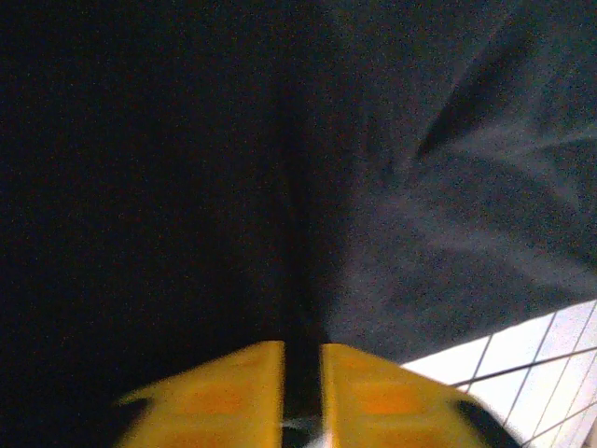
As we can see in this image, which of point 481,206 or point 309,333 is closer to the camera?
point 309,333

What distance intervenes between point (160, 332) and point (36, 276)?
0.033 m

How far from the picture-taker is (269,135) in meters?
0.099

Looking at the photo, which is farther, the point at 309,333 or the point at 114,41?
the point at 309,333

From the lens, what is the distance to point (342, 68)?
4.09 inches

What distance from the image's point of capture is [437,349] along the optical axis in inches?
7.49

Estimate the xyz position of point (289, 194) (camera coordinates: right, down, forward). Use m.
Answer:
(-0.002, -0.009, 0.109)

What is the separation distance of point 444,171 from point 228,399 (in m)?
0.118

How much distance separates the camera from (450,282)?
17.4cm

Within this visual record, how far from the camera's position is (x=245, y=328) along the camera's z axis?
11.3cm

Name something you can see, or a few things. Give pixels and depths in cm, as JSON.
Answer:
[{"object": "white table", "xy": [522, 360], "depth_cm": 28.5}, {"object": "black shirt", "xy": [280, 168], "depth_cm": 10.4}]

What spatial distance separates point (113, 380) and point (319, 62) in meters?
0.100

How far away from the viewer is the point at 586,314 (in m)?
0.342

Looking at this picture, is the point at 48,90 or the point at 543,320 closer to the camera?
the point at 48,90

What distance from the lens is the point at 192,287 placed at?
0.101 m

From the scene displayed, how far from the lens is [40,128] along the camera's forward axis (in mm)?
71

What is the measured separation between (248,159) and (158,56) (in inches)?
1.26

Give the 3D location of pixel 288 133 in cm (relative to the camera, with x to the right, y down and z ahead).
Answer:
(-0.2, -2.5, 10.2)
